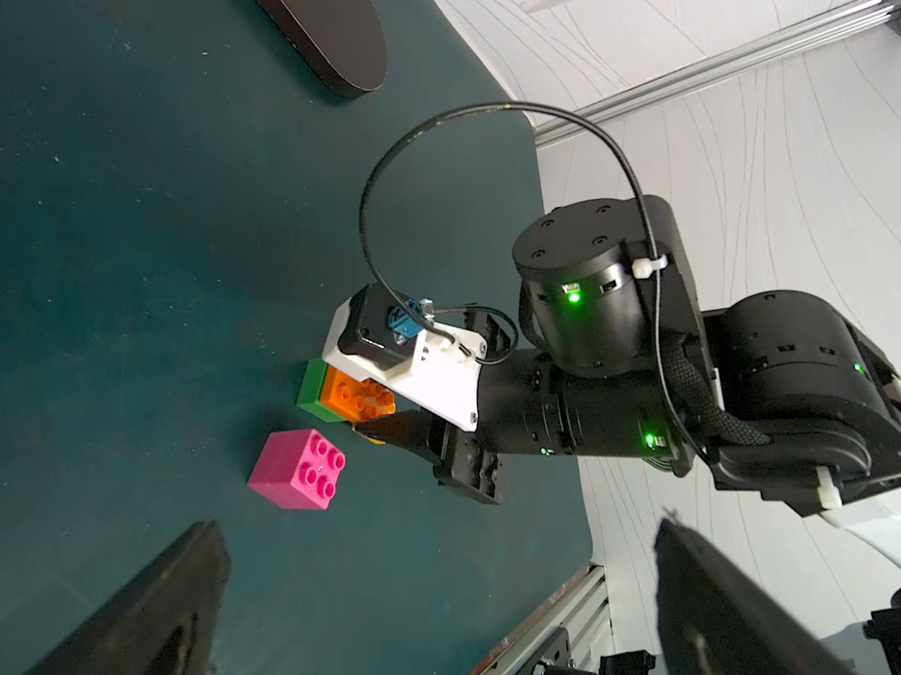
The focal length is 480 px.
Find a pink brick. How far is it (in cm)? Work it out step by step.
Position in the image: (300, 464)
Edges: (262, 452), (335, 486)
Size in pixels = sqrt((335 - 262)**2 + (486 - 452)**2) = 81 px
Actual size ~ 4.7 cm
Distance from the camera = focal length * actual size / size in pixels = 480 * 4.7 / 81 = 27.9 cm
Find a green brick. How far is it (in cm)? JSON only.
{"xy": [315, 392], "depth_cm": 31.3}
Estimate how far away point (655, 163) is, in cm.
84.1
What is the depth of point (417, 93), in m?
0.550
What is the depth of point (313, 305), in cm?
34.7
